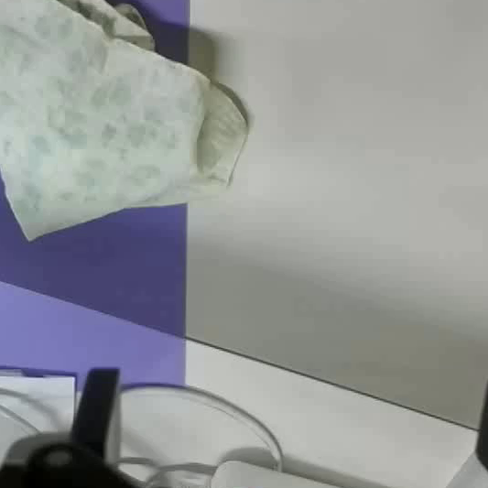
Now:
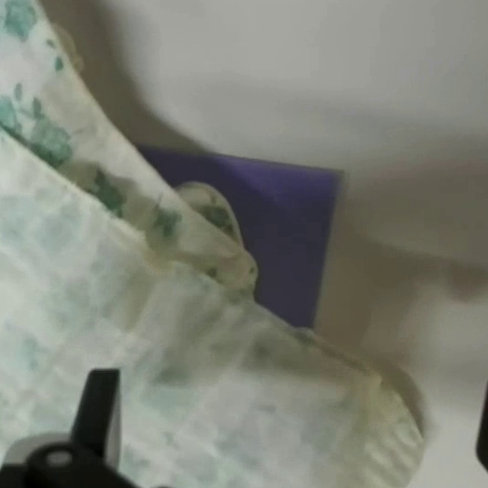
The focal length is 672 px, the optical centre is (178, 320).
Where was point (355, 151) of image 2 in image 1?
out of view
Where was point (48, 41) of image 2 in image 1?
out of view
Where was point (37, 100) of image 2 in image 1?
out of view
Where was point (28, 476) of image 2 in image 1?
on the gripper
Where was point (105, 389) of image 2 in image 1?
on the gripper
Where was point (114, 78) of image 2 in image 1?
out of view
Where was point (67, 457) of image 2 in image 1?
on the gripper
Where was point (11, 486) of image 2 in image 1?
on the gripper
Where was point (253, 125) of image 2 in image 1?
out of view
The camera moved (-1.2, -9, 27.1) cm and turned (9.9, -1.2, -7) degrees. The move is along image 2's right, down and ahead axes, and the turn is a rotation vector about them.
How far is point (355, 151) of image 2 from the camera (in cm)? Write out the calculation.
Same point in image 1: out of view, so can't triangulate
Estimated depth ~ 20.5 cm
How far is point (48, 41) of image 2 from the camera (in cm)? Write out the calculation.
Same point in image 1: out of view, so can't triangulate
Estimated depth ~ 17.5 cm
